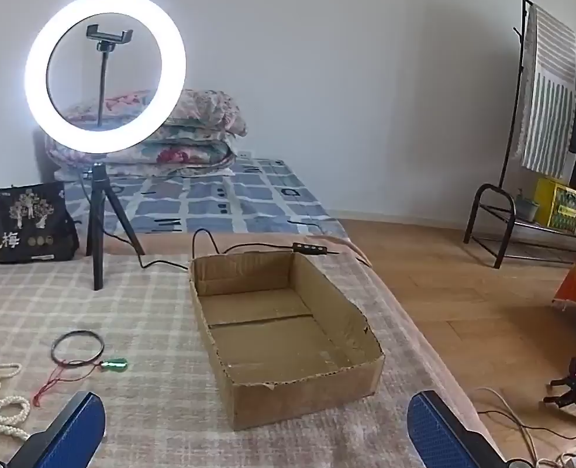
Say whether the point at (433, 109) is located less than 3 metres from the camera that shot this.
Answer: Yep.
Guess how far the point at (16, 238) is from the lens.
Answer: Roughly 0.53 metres.
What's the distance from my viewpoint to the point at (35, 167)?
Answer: Roughly 1.09 metres.
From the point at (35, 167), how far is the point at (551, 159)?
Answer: Roughly 2.48 metres.
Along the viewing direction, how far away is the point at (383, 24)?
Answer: Roughly 1.62 metres.
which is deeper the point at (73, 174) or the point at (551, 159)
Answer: The point at (551, 159).
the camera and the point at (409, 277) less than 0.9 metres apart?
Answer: Nope.
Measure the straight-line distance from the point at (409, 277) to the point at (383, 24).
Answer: Roughly 1.29 metres.
